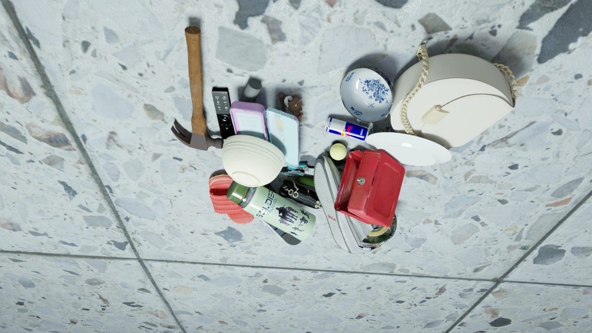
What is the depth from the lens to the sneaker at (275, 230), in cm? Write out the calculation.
Edges: (264, 186), (294, 245)
Actual size parallel to the image plane ≈ 18.3 cm
Apparent size = √((294 - 264)² + (245 - 186)²) = 66 px
Focal length ≈ 420 px
Depth = focal length × actual size / apparent size = 420 × 18.3 / 66 = 116.5 cm
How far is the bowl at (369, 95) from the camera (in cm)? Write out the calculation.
Edges: (366, 67), (366, 122)
Actual size parallel to the image plane ≈ 10.9 cm
Apparent size = 122 - 67 = 55 px
Depth = focal length × actual size / apparent size = 420 × 10.9 / 55 = 83.2 cm
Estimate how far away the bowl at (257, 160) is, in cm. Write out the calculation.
Edges: (221, 160), (285, 160)
Actual size parallel to the image plane ≈ 14.6 cm
Apparent size = 285 - 221 = 64 px
Depth = focal length × actual size / apparent size = 420 × 14.6 / 64 = 95.8 cm
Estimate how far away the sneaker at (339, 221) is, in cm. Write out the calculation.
Edges: (316, 160), (370, 250)
Actual size parallel to the image plane ≈ 26.5 cm
Apparent size = √((370 - 316)² + (250 - 160)²) = 105 px
Depth = focal length × actual size / apparent size = 420 × 26.5 / 105 = 106.0 cm
